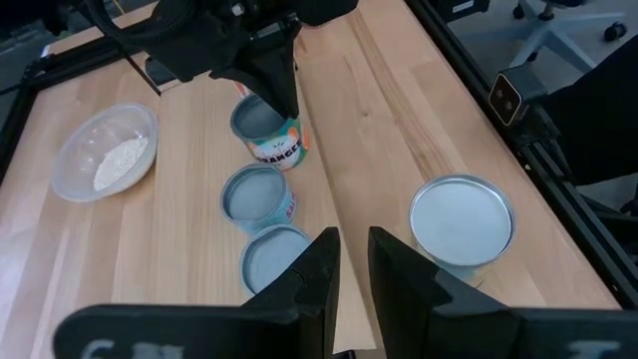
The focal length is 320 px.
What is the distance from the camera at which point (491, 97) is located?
0.348 m

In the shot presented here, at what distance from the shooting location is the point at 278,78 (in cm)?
26.4

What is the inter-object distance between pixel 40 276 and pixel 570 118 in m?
0.836

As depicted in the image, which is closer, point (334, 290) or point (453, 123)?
point (334, 290)

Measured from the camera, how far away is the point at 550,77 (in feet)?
4.271

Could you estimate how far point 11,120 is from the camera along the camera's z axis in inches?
23.25

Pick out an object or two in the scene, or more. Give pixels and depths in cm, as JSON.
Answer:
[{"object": "orange-labelled can", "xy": [277, 150], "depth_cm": 31.1}, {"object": "white-topped can", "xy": [461, 221], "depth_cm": 22.2}]

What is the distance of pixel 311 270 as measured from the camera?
2.86 inches

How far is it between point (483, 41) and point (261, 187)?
1.575 meters

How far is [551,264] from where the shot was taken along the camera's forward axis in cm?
27.7

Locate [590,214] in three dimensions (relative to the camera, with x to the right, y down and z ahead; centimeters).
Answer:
(23.9, 2.8, 28.4)

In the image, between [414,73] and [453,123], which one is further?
[414,73]

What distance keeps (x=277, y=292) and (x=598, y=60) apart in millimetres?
1770

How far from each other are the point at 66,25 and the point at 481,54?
2.819m

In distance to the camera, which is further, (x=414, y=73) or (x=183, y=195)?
(x=414, y=73)

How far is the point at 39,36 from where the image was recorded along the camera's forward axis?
259.4 centimetres

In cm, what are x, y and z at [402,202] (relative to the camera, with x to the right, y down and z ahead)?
(8.4, 2.1, 33.7)

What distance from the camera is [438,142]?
36.5cm
